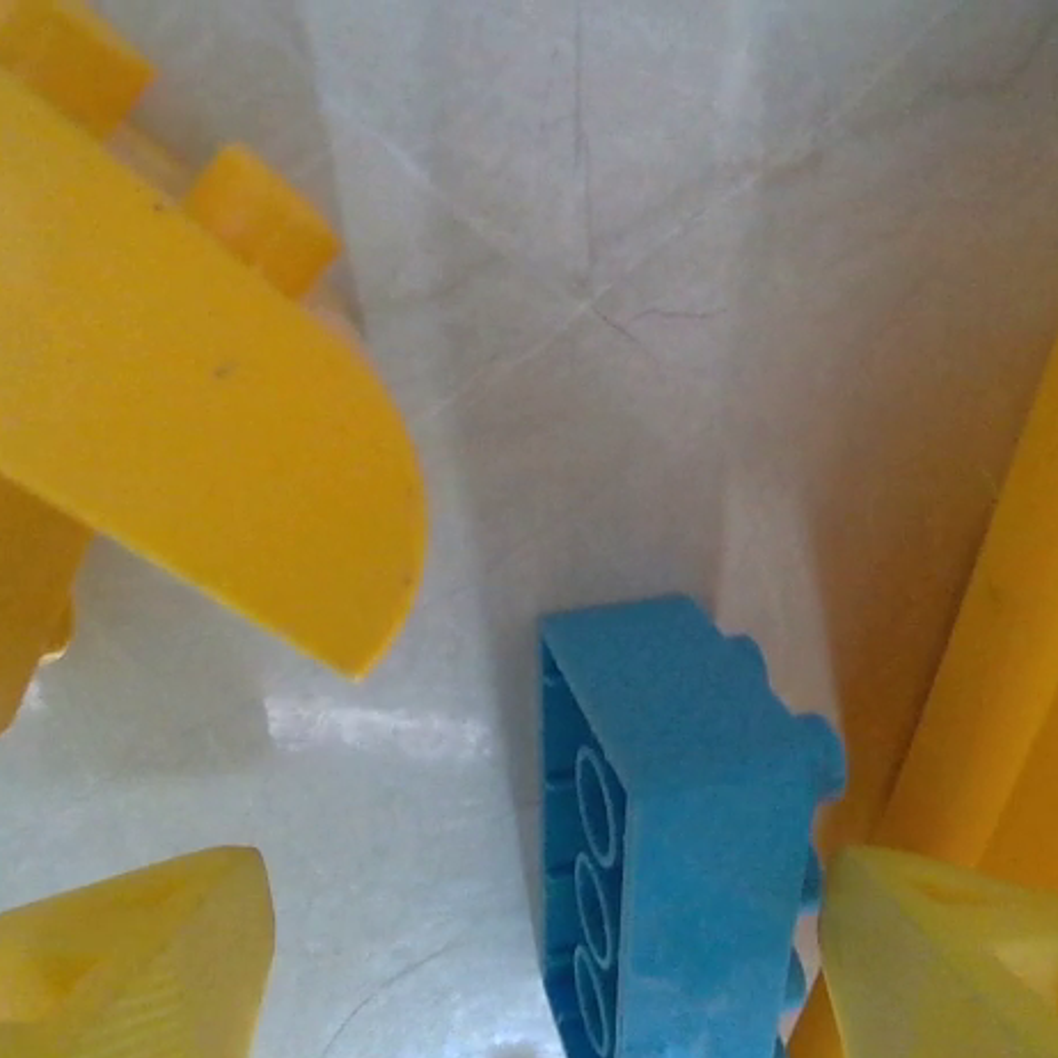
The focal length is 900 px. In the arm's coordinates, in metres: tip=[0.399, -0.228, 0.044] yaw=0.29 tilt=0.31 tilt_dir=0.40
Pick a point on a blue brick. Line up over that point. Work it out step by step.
Blue brick: pixel (678, 850)
Spot straight below the gripper: (490, 765)
Offset right in the image: about 0.009 m
Offset up in the image: about 0.012 m (as if seen from straight overhead; perspective puts the point's pixel below the landing spot)
Image right, in the arm's axes = (cos(yaw), sin(yaw)) = (cos(0.29), sin(0.29)) = (0.958, 0.286)
Image up, in the arm's axes = (-sin(yaw), cos(yaw)) = (-0.286, 0.958)
Move = offset right * image right + offset up * image up = 0.009 * (0.958, 0.286) + 0.012 * (-0.286, 0.958) = (0.005, 0.014) m
Goal = tip + move = (0.399, -0.228) + (0.005, 0.014) = (0.404, -0.214) m
Length of the move = sqrt(0.005^2 + 0.014^2) = 0.015 m
Lined up before moving (within 0.02 m)? 0.015 < 0.02, so yes
